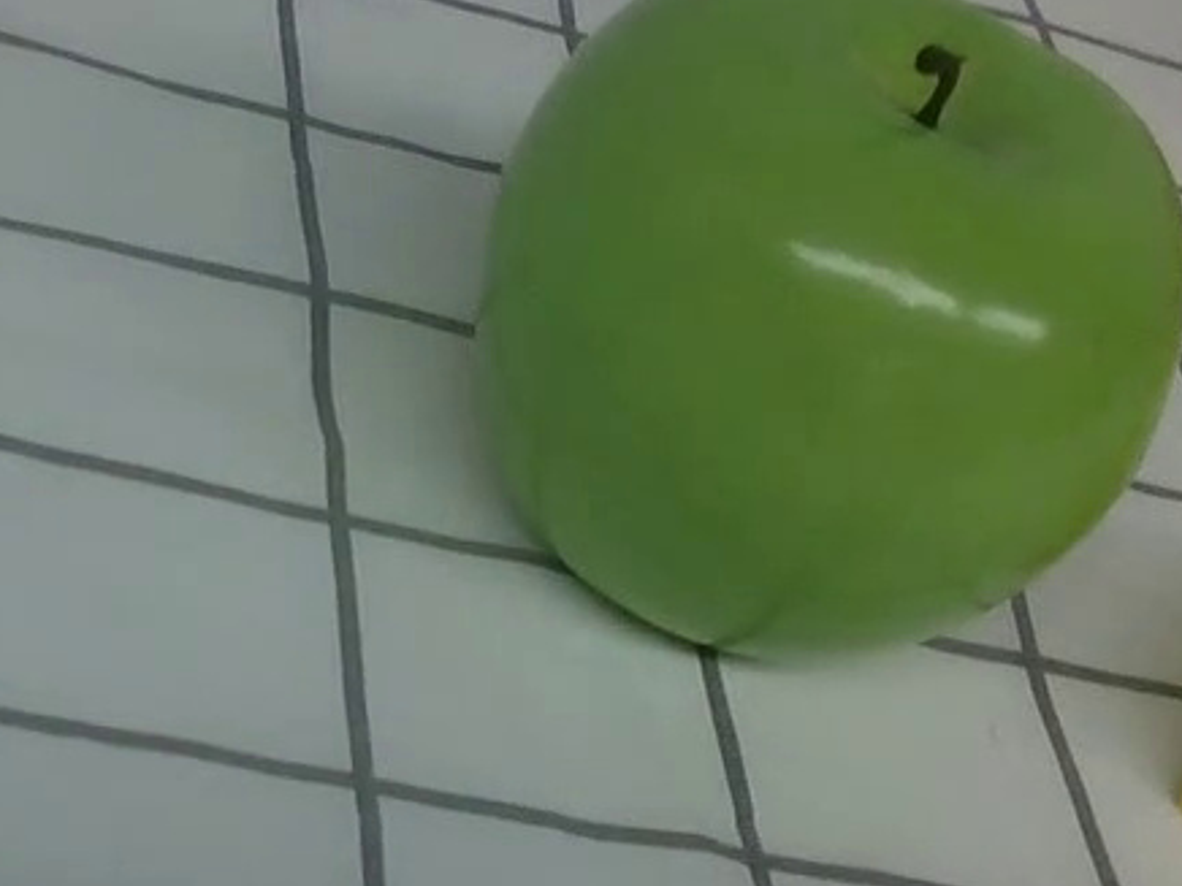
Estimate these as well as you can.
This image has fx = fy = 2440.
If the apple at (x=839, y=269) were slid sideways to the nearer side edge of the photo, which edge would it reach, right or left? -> right
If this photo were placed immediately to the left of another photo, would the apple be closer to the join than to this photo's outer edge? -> yes
